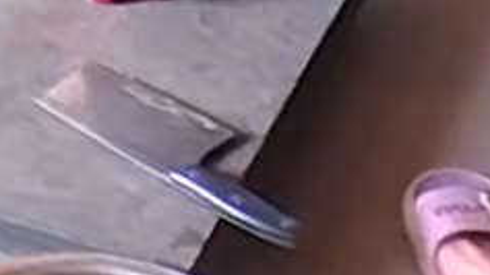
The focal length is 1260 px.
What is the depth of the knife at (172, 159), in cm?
111.7
